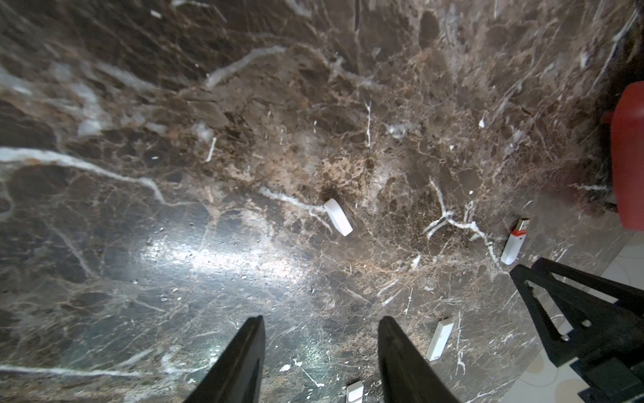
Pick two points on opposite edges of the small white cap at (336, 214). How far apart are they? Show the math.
Real size ≈ 2.4 cm
Opposite edges: (328, 200), (347, 234)
Apparent size = √((347 − 328)² + (234 − 200)²) = 39 px
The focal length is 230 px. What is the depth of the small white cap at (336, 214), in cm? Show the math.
Depth = focal length × real size ÷ apparent size = 230 × 2.4 ÷ 39 = 14.2 cm
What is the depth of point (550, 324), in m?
0.21
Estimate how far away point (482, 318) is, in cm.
31.4
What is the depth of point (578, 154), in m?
0.25
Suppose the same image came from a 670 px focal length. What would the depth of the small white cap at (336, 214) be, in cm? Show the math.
Depth = focal length × real size ÷ apparent size = 670 × 2.4 ÷ 39 = 41.2 cm
